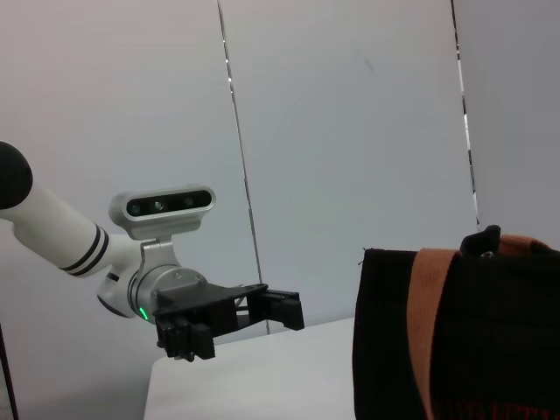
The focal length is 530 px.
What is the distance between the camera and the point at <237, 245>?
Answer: I'd estimate 863mm.
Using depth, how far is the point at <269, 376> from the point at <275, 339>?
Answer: That's roughly 134mm.
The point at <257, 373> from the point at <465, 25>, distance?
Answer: Roughly 635mm.
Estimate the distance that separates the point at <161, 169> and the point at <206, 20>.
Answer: It's about 238mm.
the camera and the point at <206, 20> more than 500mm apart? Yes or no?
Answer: Yes
